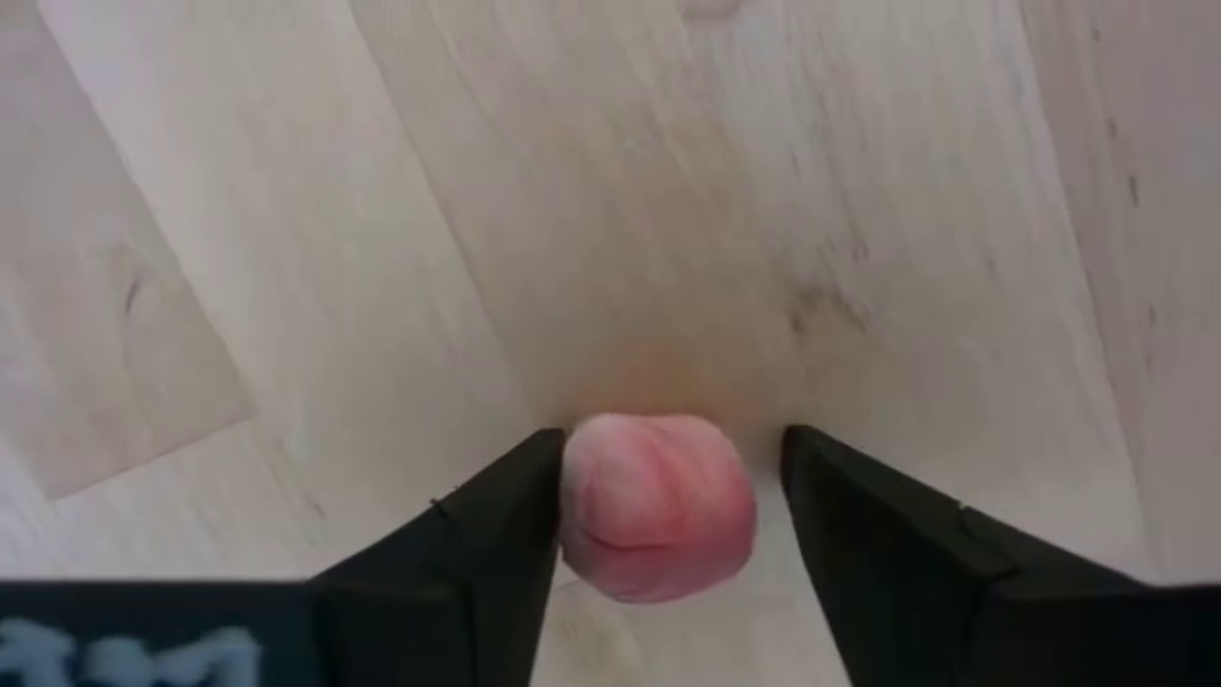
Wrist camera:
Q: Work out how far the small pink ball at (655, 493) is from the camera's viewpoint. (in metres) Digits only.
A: 0.080
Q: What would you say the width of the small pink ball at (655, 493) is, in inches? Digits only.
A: 1.0
